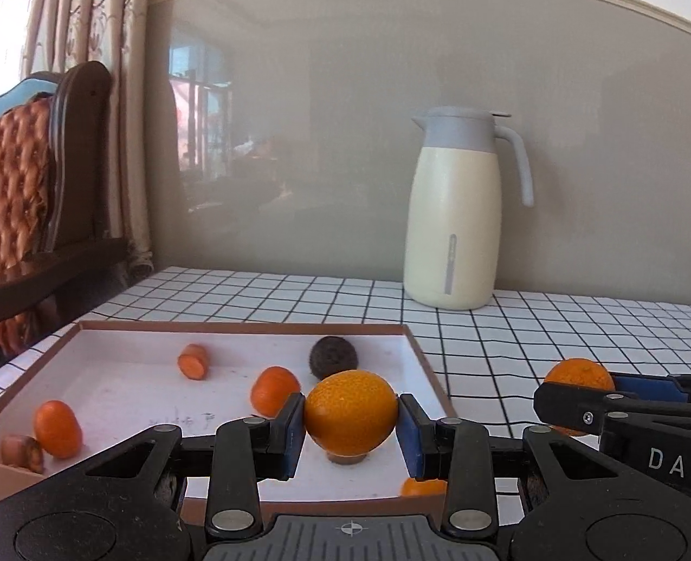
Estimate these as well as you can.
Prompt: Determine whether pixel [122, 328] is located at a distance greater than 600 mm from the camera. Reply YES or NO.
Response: NO.

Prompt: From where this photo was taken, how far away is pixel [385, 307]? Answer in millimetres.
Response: That's 546 mm.

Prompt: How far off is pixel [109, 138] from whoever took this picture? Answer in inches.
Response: Roughly 24.6 in from the viewpoint.

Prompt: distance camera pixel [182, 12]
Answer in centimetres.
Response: Pixel [182, 12] sits about 60.4 cm away.

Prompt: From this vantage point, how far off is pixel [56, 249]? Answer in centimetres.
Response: Depth: 53.6 cm.

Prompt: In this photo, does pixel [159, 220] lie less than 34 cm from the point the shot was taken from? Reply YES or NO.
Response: NO.

